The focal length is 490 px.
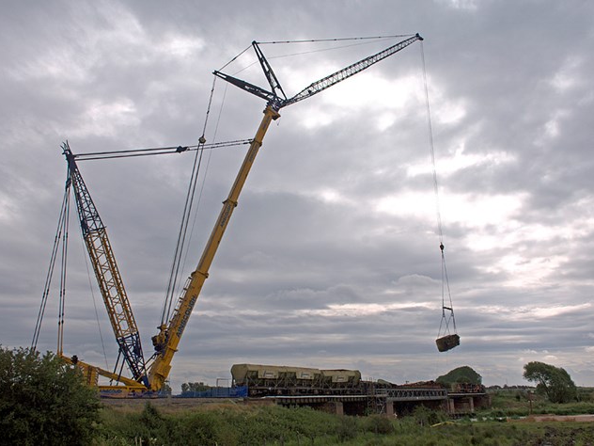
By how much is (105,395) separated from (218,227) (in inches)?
754

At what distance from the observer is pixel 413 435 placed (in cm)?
4086

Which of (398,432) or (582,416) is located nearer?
(398,432)

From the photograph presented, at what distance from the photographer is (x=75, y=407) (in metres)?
21.6

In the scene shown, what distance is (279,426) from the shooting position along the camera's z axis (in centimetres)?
4165

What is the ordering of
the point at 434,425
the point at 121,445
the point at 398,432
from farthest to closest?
the point at 434,425 → the point at 398,432 → the point at 121,445

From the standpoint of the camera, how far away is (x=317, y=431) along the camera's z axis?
43599mm

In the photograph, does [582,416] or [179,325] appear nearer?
[179,325]

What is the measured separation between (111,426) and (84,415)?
1085cm

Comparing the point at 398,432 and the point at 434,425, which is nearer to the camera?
the point at 398,432

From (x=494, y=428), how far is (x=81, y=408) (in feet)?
129

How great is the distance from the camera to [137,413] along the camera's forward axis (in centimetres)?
3517

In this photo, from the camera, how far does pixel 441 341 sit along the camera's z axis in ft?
109

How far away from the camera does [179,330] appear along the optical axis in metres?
47.9

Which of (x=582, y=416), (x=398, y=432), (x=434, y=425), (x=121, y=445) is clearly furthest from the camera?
(x=582, y=416)

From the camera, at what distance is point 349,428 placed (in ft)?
141

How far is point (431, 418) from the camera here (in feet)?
206

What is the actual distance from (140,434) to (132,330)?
23018 millimetres

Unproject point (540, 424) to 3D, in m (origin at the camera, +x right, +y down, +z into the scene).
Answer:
(26.97, 22.30, 53.74)

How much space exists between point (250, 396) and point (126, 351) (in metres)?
14.2

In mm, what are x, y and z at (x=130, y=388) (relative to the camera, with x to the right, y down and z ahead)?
(-16534, 16340, 48062)

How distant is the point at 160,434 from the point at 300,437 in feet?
43.7

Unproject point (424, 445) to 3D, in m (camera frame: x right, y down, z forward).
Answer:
(8.90, 15.54, 33.96)
